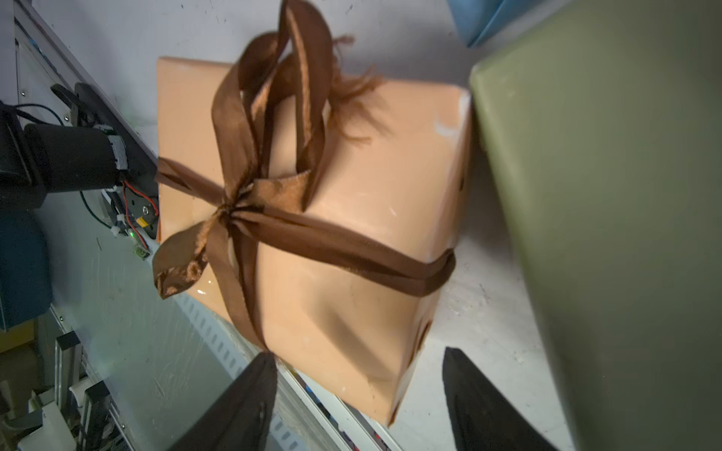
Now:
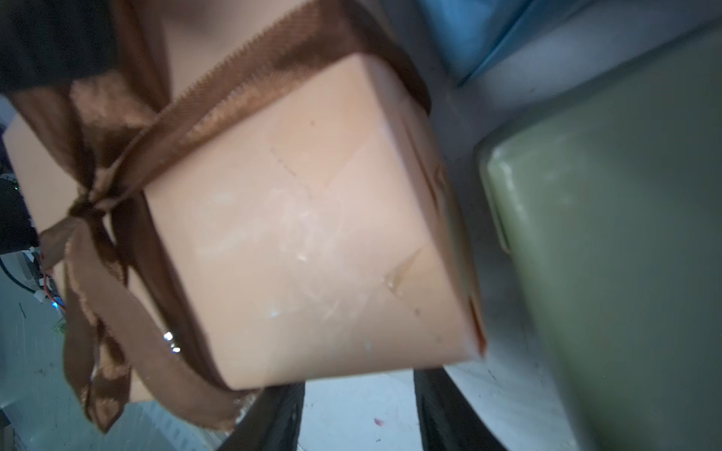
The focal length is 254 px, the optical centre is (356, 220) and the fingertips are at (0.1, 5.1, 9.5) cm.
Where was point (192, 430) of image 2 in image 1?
[234, 342]
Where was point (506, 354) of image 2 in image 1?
[494, 270]
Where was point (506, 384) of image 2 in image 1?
[494, 295]
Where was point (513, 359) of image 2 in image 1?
[500, 276]
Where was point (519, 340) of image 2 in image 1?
[505, 259]
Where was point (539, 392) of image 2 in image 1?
[519, 301]
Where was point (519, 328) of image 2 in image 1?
[507, 249]
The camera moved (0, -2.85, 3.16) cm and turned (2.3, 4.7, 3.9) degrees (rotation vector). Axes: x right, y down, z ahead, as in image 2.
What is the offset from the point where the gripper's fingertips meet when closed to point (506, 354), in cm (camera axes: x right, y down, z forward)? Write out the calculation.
Match in image 1: (494, 270)
Lens distortion: small
With the camera's turn undone = (494, 270) rotated by (-2.3, -4.7, -3.9) degrees = (472, 270)
Shift in y = 270 − 354 = -84 px
Pixels from centre = 270 − 220 = 50 px
Depth = (focal length × move down − pixels from centre × move ahead) / shift = (254 × (-2.85) − 50 × 3.16) / (-84) = (-723.9 − 158) / (-84) = -881.9 / (-84) = 10.5 cm
Right of the camera ≈ 6.2 cm
Down from the camera ≈ 5.2 cm
Offset = (right, down, depth) − fingertips = (6.2, 5.2, 10.5) − (0.1, 5.1, 9.5) = (6.1, 0.1, 1.0) cm
Between the fingers? no
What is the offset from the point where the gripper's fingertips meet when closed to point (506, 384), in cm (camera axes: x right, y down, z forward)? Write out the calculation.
Match in image 1: (494, 295)
Lens distortion: small
With the camera's turn undone = (494, 295) rotated by (-2.3, -4.7, -3.9) degrees = (474, 294)
Shift in y = 294 − 384 = -90 px
Pixels from centre = 294 − 220 = 74 px
Depth = (focal length × move down − pixels from centre × move ahead) / shift = (254 × (-2.85) − 74 × 3.16) / (-90) = (-723.9 − 233.84) / (-90) = -957.74 / (-90) = 10.6 cm
Right of the camera ≈ 6.3 cm
Down from the camera ≈ 6.4 cm
Offset = (right, down, depth) − fingertips = (6.3, 6.4, 10.6) − (0.1, 5.1, 9.5) = (6.2, 1.3, 1.1) cm
Between the fingers? no
